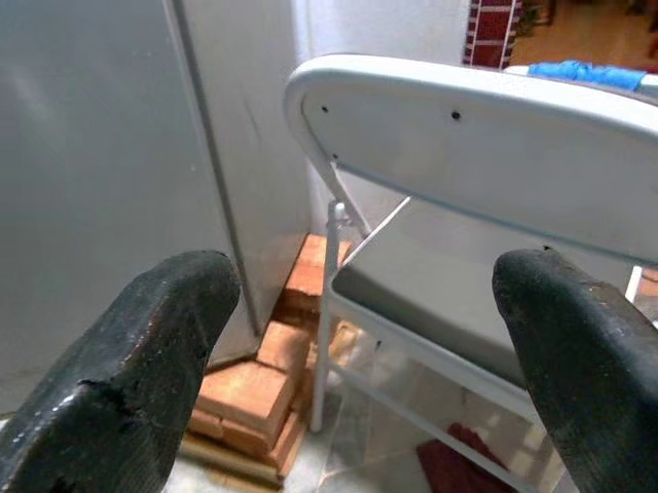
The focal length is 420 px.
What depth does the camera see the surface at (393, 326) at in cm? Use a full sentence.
The scene depth at the surface at (393, 326) is 58.0 cm.

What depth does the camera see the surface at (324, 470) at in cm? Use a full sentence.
The scene depth at the surface at (324, 470) is 83.7 cm.

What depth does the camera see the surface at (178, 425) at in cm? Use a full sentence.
The scene depth at the surface at (178, 425) is 7.4 cm.

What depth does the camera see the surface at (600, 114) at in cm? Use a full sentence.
The scene depth at the surface at (600, 114) is 25.1 cm.

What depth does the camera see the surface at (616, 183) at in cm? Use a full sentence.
The scene depth at the surface at (616, 183) is 28.6 cm.

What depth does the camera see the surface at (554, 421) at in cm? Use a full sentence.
The scene depth at the surface at (554, 421) is 7.8 cm.

